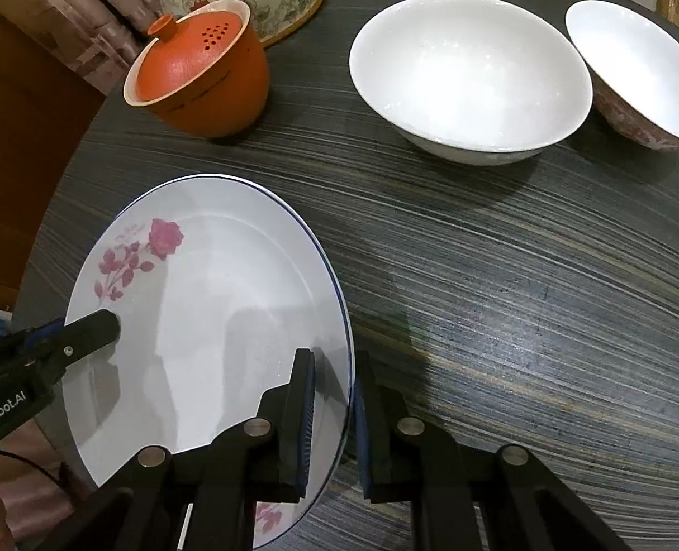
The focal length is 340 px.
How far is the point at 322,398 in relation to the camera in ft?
0.354

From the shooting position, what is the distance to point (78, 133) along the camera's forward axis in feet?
1.995

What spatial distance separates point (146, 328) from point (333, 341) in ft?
0.353

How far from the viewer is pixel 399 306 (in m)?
0.157

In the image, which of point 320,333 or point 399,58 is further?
point 399,58

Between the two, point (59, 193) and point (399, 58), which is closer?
point (399, 58)

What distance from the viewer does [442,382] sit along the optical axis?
145 millimetres

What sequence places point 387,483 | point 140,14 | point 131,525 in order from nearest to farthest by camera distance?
point 131,525
point 387,483
point 140,14

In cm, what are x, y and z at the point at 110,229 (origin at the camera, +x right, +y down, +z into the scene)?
(-11.6, -2.3, 14.7)

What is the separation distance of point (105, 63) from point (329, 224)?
27.15 inches

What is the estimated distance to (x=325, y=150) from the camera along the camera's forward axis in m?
0.185

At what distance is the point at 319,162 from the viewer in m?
0.184

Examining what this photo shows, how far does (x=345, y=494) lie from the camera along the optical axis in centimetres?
14.3

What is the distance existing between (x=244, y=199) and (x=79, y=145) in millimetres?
283

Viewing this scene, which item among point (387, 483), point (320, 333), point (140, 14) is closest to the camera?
point (387, 483)

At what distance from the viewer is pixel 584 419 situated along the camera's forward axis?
12.2 centimetres

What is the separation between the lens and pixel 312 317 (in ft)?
0.396

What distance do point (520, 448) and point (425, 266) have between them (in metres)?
0.103

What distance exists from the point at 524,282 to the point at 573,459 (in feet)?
0.301

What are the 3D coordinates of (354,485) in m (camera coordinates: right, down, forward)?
(0.007, 0.100, 0.143)

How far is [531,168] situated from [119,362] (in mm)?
239

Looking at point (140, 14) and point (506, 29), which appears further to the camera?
point (140, 14)

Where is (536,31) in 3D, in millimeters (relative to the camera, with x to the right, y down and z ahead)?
(96, -117, 115)
